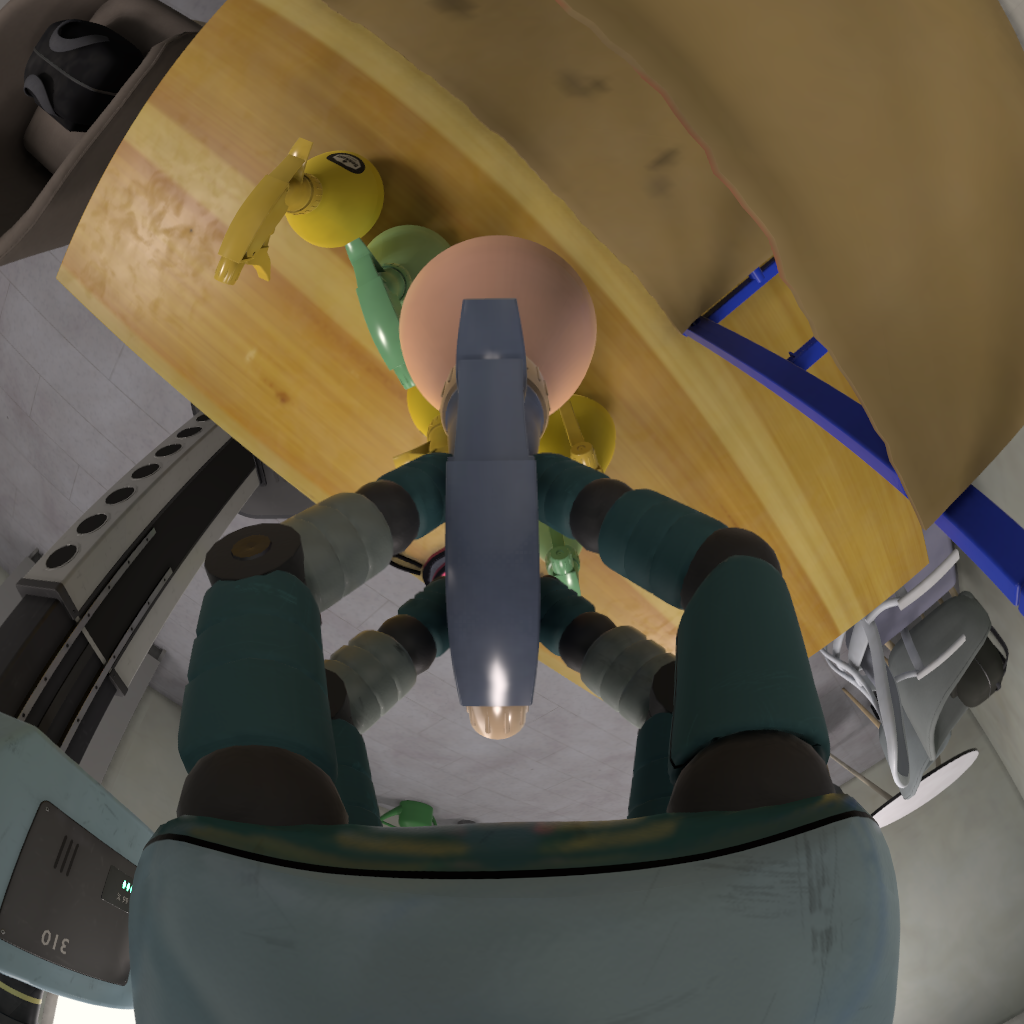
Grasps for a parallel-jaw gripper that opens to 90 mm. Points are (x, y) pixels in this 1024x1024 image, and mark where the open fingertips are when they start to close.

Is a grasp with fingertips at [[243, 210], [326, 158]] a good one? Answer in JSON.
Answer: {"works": false, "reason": "slips"}

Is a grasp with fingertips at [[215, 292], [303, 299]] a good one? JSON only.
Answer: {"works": false, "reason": "off_balance"}

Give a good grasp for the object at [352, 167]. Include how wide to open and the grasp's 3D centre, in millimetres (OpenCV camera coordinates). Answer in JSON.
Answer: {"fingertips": [[223, 206], [292, 265]], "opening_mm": 69, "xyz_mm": [-168, -182, 258]}

